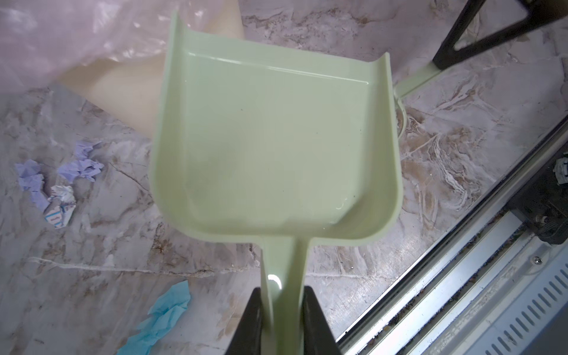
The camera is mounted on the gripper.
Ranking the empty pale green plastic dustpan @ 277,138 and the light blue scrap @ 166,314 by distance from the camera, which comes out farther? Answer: The light blue scrap, by depth.
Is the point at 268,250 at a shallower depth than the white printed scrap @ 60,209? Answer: Yes.
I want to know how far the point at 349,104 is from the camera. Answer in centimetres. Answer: The point at 349,104 sits about 12.3 centimetres away.
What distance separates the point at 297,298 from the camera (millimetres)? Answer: That's 79 millimetres.
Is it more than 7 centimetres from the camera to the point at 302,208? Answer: Yes.
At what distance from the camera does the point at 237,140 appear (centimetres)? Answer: It's about 11.4 centimetres away.
